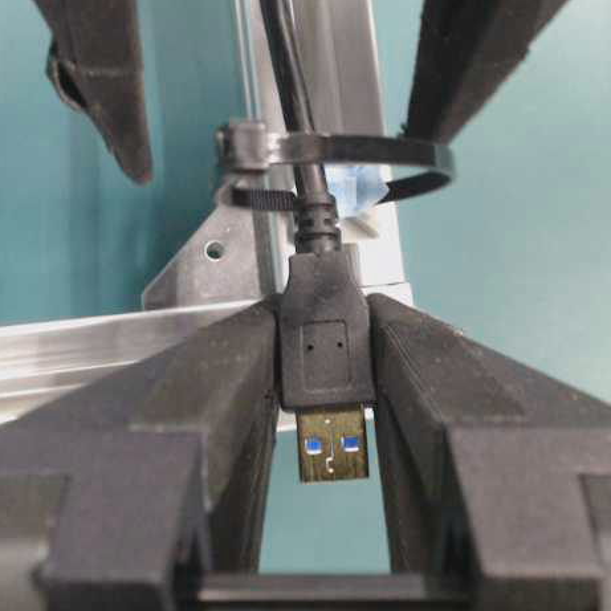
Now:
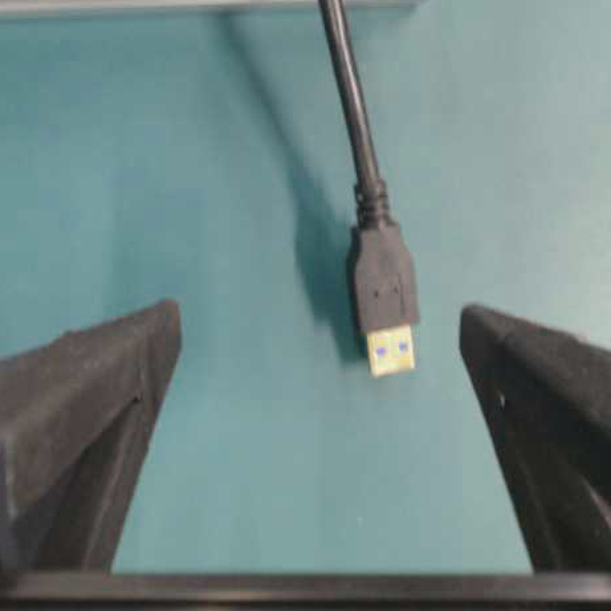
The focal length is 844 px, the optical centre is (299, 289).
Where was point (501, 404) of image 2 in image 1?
on the gripper
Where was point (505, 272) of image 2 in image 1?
out of view
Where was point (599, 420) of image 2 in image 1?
on the gripper
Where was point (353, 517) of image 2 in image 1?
out of view
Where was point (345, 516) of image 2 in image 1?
out of view
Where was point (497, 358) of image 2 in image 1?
on the gripper
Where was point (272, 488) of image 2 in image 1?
out of view
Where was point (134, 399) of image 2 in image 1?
on the gripper
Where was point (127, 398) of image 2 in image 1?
on the gripper
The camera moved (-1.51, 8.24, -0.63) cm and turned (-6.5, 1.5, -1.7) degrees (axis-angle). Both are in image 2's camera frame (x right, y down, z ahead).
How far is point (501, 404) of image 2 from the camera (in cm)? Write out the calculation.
Same point in image 1: it moves with the camera, so can't triangulate
Depth ≈ 14.4 cm
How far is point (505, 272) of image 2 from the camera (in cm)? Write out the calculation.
Same point in image 1: out of view, so can't triangulate
Depth ≈ 23.5 cm
